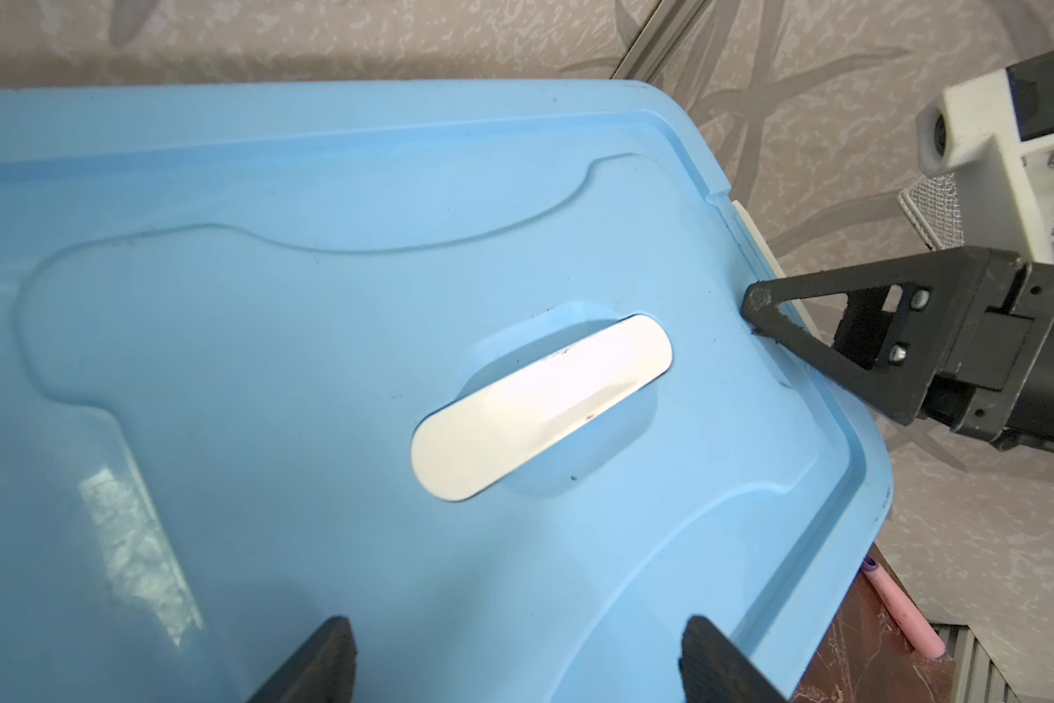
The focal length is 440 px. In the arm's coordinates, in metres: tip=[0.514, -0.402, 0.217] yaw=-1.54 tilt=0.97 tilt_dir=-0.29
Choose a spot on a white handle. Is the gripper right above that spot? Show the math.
White handle: at (477, 437)
Where the gripper would land: (479, 641)
Gap right in the image ≈ -0.003 m
Gap up in the image ≈ 0.049 m
Image right, in the arm's axes = (cos(yaw), sin(yaw)) = (cos(-1.54), sin(-1.54)) = (0.031, -1.000)
Image up, in the arm's axes = (-sin(yaw), cos(yaw)) = (1.000, 0.031)
Move = gap right × image right + gap up × image up = -0.003 × (0.031, -1.000) + 0.049 × (1.000, 0.031) = (0.049, 0.005) m
Target = tip + move = (0.514, -0.402) + (0.049, 0.005) = (0.563, -0.397) m
Distance to move = √(0.049² + 0.005²) = 0.049 m
Lined up (within 0.02 m)? 0.049 ≥ 0.02, so no
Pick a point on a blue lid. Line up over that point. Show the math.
Blue lid: at (202, 282)
Where the gripper would land: (479, 641)
Gap right in the image ≈ -0.078 m
Gap up in the image ≈ 0.076 m
Image right, in the arm's axes = (cos(yaw), sin(yaw)) = (cos(-1.54), sin(-1.54)) = (0.031, -1.000)
Image up, in the arm's axes = (-sin(yaw), cos(yaw)) = (1.000, 0.031)
Move = gap right × image right + gap up × image up = -0.078 × (0.031, -1.000) + 0.076 × (1.000, 0.031) = (0.074, 0.080) m
Target = tip + move = (0.514, -0.402) + (0.074, 0.080) = (0.588, -0.322) m
Distance to move = √(0.074² + 0.080²) = 0.109 m
Lined up before moving (within 0.02 m)? 0.109 ≥ 0.02, so no
